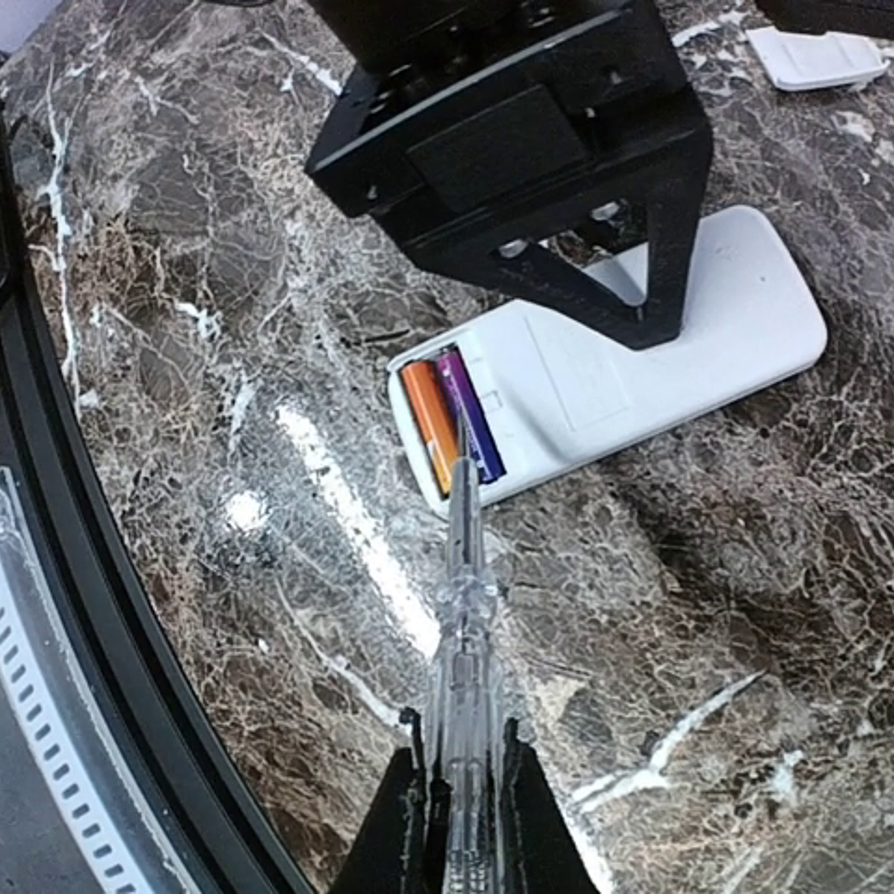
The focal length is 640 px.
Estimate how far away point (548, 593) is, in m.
0.192
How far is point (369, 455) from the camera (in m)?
0.216
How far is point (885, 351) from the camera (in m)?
0.169
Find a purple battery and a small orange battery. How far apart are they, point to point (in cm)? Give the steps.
Purple battery: at (449, 364), depth ~ 19.3 cm
Small orange battery: at (436, 429), depth ~ 19.3 cm
Difference in the image plane ~ 2.0 cm
Depth difference = 19.3 - 19.3 = 0.0 cm
Straight-line distance = sqrt(difference in the image plane**2 + depth difference**2) = sqrt(2.0**2 + 0.0**2) = 2.0 cm
